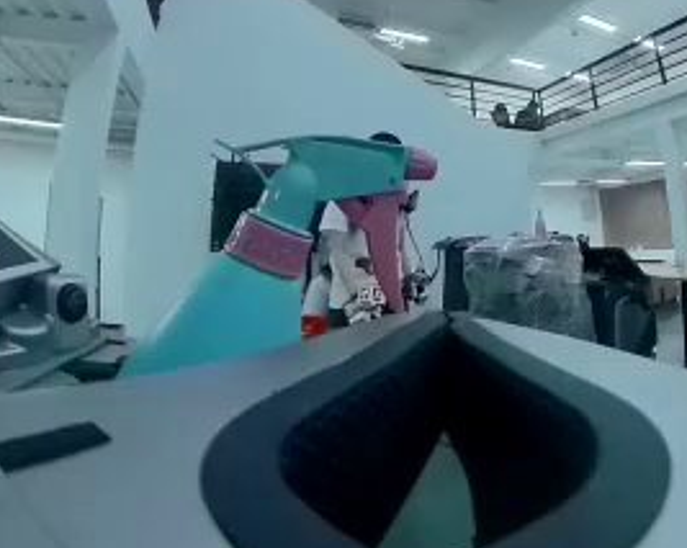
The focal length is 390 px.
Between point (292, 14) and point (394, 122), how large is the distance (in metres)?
1.335

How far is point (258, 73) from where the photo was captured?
9.465 ft

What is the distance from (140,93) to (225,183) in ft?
3.753

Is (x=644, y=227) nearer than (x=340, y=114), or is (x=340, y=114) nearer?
(x=340, y=114)

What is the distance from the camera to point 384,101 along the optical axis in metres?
3.266

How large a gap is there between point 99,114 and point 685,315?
3872mm

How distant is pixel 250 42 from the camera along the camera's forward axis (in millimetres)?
2833

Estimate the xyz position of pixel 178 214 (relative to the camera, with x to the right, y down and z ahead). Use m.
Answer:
(-1.199, -0.370, 2.891)

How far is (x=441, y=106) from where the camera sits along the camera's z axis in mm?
3500

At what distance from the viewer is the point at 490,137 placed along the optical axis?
3.787m

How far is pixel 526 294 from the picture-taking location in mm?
2152

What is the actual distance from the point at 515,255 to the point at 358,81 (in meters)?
2.082

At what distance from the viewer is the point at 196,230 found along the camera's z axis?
9.619ft

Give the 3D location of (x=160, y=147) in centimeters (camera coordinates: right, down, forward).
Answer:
(-137.3, -82.7, 279.3)

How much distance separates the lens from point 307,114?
3.037 m

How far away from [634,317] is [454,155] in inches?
87.60

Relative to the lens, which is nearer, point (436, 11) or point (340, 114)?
point (340, 114)

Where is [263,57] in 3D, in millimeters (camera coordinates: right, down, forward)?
(-726, -1662, 2877)

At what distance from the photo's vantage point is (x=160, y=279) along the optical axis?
9.627 ft

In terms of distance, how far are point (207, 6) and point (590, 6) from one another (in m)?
5.622
